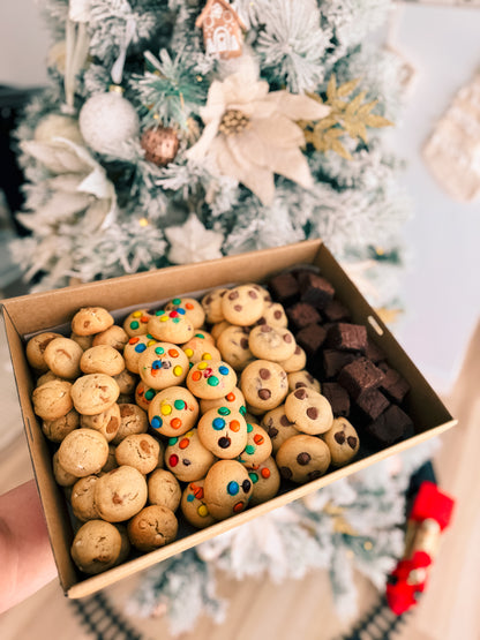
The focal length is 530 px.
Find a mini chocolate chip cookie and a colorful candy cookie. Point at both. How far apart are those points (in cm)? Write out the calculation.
Mini chocolate chip cookie: at (302, 458), depth ~ 39.4 cm
Colorful candy cookie: at (227, 489), depth ~ 36.8 cm
Gap across the image ~ 5.8 cm
Depth gap = 39.4 - 36.8 = 2.6 cm
Total distance = sqrt(gap across the image**2 + depth gap**2) = sqrt(5.8**2 + 2.6**2) = 6.4 cm
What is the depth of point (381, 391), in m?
0.454
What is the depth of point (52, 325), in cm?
45.5
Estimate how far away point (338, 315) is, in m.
0.489
